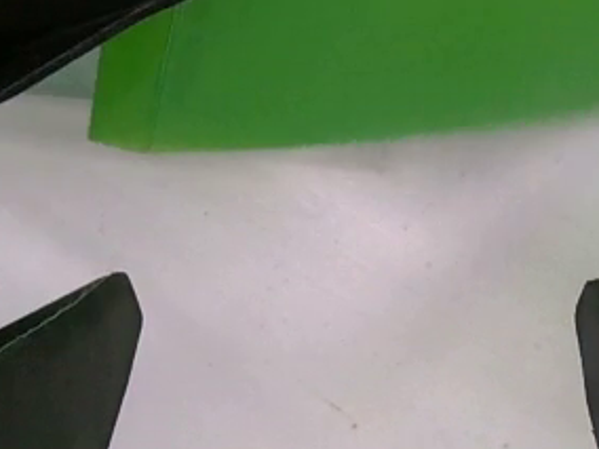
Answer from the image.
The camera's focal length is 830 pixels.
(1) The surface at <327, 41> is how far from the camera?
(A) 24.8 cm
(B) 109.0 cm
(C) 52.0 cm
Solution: (A)
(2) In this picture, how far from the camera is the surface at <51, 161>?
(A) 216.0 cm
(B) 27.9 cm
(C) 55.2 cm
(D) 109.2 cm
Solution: (C)
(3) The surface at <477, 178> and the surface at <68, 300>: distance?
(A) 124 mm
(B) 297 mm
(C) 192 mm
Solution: (B)
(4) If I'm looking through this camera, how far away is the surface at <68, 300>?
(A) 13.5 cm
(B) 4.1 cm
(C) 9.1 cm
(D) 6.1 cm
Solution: (A)
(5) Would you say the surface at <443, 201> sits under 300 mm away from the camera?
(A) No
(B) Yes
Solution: (A)
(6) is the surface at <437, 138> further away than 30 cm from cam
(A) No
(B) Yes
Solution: (B)
